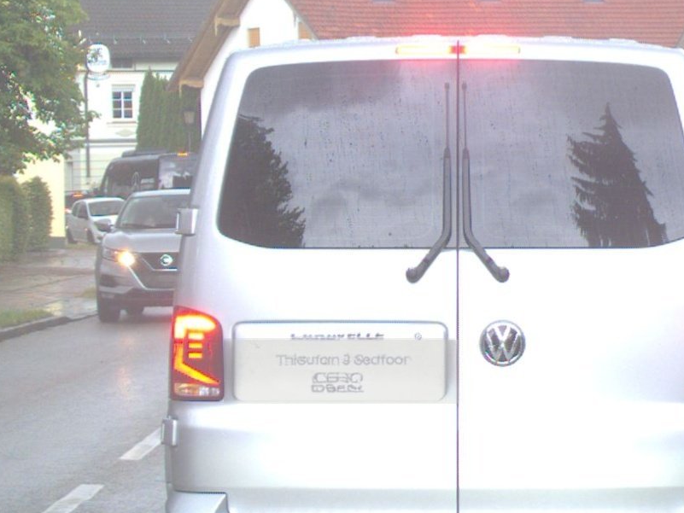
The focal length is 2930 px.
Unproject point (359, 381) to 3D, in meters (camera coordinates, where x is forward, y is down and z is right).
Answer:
(8.74, 0.37, 0.05)

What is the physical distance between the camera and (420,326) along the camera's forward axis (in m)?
8.75

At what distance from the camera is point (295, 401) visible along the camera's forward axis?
345 inches

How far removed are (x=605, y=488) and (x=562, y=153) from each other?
3.27 ft

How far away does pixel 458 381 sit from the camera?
8.60 m

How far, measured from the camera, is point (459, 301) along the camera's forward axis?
869 centimetres

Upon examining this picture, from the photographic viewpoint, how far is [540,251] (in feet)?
28.5

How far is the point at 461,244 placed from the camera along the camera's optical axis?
8.66 meters

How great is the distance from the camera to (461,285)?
28.4 ft

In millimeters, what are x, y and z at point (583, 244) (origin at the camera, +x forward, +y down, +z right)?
(8654, -35, 716)

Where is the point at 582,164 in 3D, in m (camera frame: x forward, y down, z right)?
(8.66, -0.27, 0.72)

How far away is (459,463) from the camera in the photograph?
28.4 ft

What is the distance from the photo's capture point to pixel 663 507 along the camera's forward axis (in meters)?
8.64
